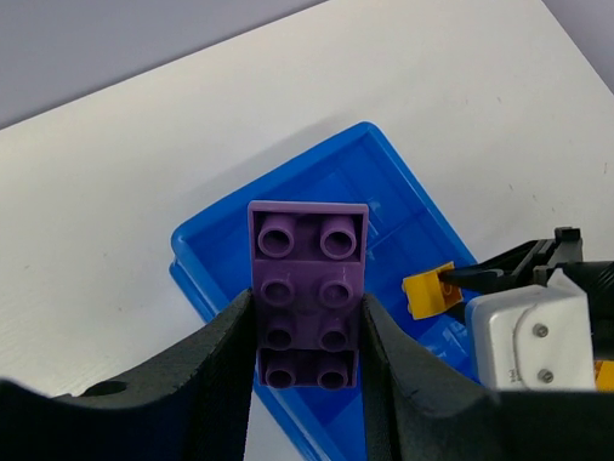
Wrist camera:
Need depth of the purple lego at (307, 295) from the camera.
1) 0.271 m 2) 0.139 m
2) 0.139 m

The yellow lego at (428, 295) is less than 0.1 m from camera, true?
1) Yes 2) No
2) No

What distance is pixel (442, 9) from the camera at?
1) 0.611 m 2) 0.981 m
1) 0.611 m

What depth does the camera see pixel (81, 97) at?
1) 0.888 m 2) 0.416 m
2) 0.416 m

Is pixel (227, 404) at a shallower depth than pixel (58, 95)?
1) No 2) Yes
2) Yes

